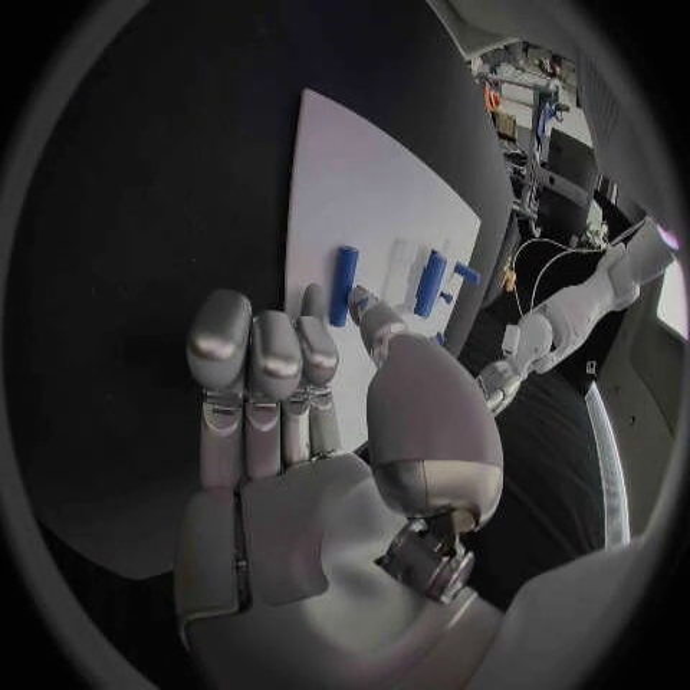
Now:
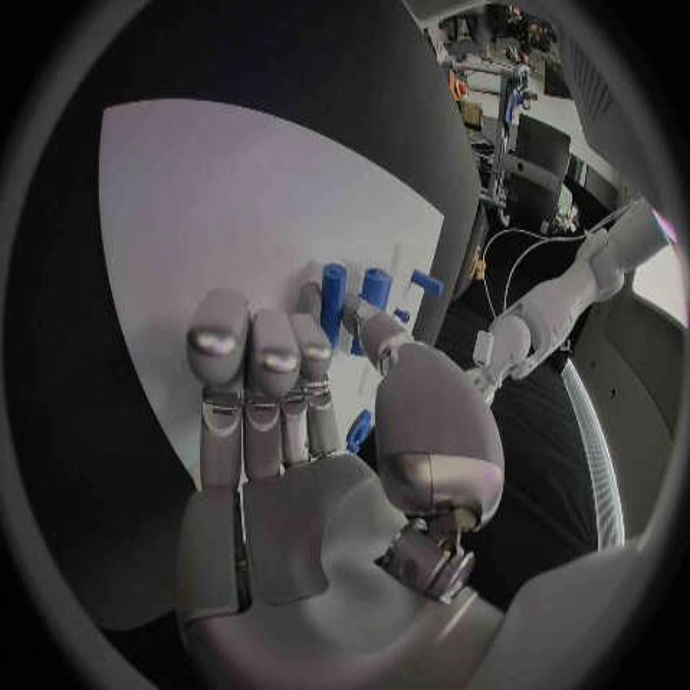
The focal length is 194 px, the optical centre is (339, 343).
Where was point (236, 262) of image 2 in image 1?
[361, 220]
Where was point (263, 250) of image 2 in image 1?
[376, 218]
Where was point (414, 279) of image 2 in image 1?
[457, 269]
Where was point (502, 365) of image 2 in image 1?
[527, 357]
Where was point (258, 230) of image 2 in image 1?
[375, 204]
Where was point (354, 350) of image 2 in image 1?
[417, 307]
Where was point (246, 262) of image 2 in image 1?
[366, 222]
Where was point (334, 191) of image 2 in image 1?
[415, 189]
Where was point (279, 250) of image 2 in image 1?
[384, 221]
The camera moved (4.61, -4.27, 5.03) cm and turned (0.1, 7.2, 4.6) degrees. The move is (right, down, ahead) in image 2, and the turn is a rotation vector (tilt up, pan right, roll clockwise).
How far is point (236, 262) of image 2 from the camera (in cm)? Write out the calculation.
In image 1: (361, 220)
Lens distortion: too large to triangulate
Depth ≈ 8.7 cm
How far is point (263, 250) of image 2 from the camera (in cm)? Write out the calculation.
In image 1: (376, 218)
Lens distortion: too large to triangulate
Depth ≈ 9.6 cm
